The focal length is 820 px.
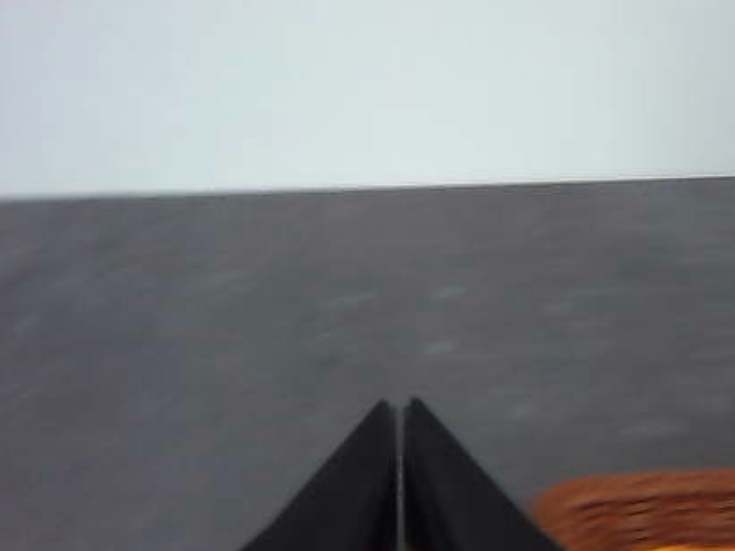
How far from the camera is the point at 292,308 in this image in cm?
61.7

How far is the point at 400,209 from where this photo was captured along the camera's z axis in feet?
2.501

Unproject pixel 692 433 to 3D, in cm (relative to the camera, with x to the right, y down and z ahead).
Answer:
(19.6, 9.5, 49.3)

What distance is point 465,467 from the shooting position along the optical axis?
0.105 meters

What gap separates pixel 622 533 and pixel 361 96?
0.488m

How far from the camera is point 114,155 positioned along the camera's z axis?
76.1 centimetres

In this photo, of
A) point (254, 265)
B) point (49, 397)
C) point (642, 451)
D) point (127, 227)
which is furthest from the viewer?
point (127, 227)

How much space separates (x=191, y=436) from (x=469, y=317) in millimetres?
216

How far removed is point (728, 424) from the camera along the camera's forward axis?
499 millimetres

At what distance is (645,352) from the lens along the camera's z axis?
0.562m

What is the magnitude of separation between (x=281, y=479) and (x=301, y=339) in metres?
0.133

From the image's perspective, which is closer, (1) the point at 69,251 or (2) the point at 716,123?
(1) the point at 69,251

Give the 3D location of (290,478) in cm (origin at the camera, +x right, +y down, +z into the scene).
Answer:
(-4.2, 11.2, 46.6)

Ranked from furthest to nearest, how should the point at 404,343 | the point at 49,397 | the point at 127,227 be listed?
the point at 127,227, the point at 404,343, the point at 49,397

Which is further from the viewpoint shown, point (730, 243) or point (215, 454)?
point (730, 243)

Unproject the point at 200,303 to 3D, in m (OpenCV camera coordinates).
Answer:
(-0.124, 0.020, 0.623)

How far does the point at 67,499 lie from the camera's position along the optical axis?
0.457m

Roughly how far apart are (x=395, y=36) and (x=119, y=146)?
0.888 feet

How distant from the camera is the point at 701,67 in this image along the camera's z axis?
30.03 inches

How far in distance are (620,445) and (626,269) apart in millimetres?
215

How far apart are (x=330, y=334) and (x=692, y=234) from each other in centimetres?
34.7

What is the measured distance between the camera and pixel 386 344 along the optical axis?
57.5 cm

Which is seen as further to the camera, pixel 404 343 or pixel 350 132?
pixel 350 132
